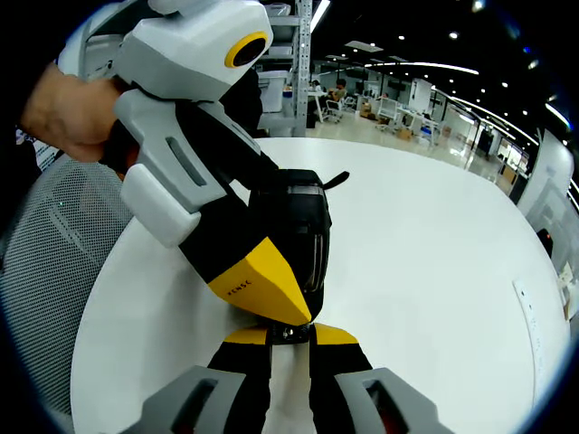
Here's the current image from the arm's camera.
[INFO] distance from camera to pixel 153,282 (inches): 6
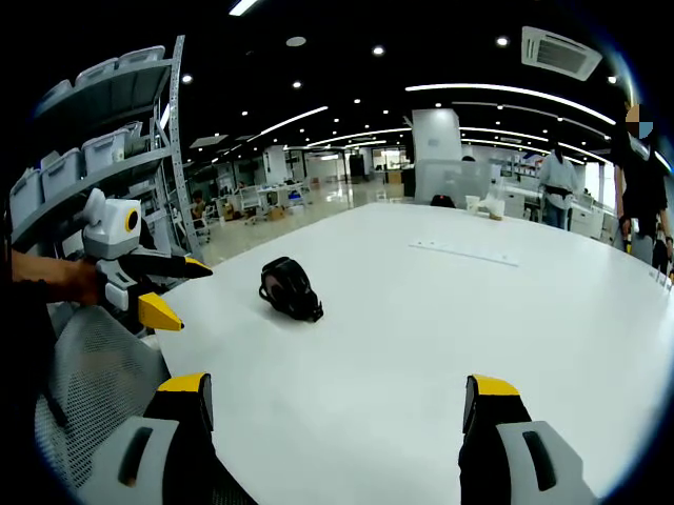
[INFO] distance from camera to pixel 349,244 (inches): 24
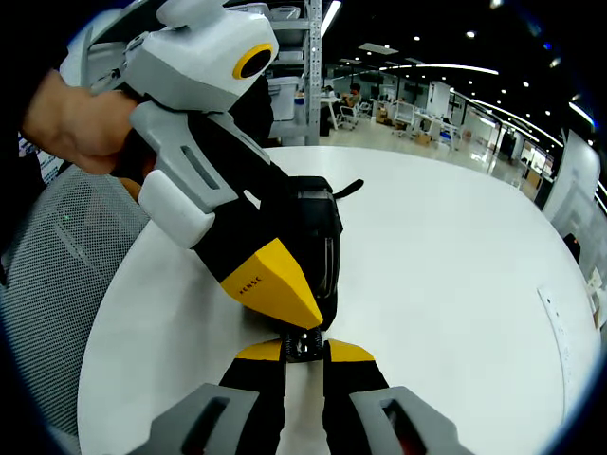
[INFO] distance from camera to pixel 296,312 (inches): 3
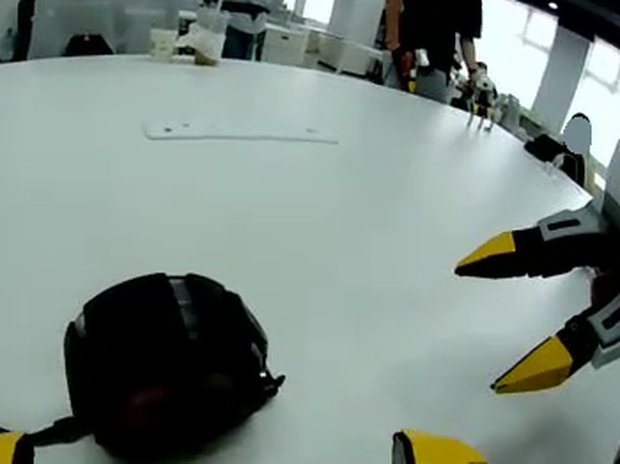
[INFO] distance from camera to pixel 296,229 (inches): 14
